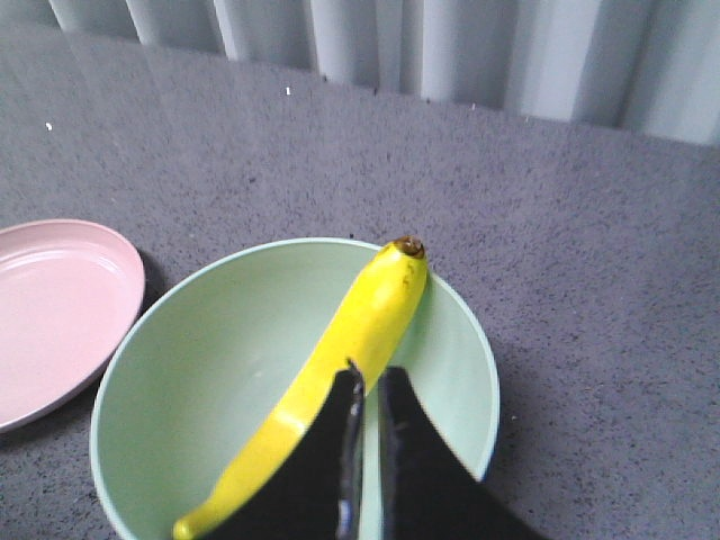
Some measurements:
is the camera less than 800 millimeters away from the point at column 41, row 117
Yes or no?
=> yes
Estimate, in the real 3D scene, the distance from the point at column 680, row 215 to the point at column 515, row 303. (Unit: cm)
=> 17.5 centimeters
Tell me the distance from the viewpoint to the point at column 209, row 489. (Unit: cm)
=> 29.9 centimeters
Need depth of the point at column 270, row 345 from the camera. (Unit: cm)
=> 35.7 centimeters
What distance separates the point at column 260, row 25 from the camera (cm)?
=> 66.5 centimeters
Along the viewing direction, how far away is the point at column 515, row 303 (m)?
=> 0.413 meters
